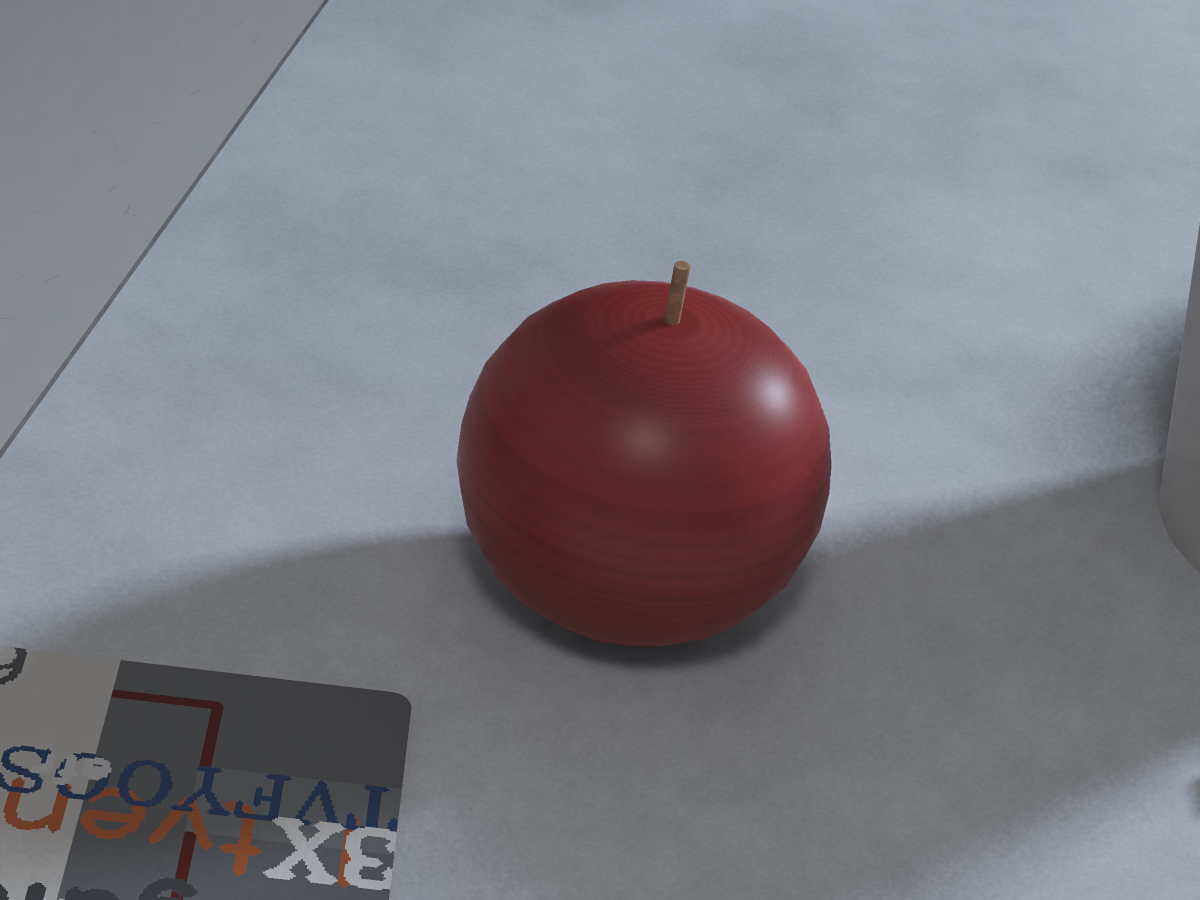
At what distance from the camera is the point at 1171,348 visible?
492 mm

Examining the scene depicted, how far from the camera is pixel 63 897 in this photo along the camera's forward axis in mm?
332

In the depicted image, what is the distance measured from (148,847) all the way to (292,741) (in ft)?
0.100

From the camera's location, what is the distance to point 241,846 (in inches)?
13.55

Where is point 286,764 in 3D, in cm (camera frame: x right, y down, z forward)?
(-4.7, 4.7, 35.9)

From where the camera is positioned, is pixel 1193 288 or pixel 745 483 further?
pixel 1193 288

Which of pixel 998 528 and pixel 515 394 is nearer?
pixel 515 394

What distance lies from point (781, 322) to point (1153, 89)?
0.161m

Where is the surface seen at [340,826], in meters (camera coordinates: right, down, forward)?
(-0.038, 0.055, 0.350)

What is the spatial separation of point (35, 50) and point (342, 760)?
154.6 centimetres

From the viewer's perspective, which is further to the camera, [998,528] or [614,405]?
[998,528]

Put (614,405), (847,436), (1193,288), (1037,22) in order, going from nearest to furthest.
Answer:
1. (614,405)
2. (1193,288)
3. (847,436)
4. (1037,22)

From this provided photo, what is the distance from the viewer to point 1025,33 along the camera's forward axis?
60.4 centimetres

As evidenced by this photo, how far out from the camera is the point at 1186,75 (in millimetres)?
598

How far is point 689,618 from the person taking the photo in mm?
370

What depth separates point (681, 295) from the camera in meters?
0.367

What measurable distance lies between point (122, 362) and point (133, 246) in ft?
3.973

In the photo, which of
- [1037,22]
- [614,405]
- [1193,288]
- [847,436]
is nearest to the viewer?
[614,405]

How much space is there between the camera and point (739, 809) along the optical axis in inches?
14.41

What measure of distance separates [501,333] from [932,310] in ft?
0.303

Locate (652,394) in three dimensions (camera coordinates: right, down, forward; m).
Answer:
(0.008, -0.008, 0.360)

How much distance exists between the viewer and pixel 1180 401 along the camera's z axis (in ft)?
1.402
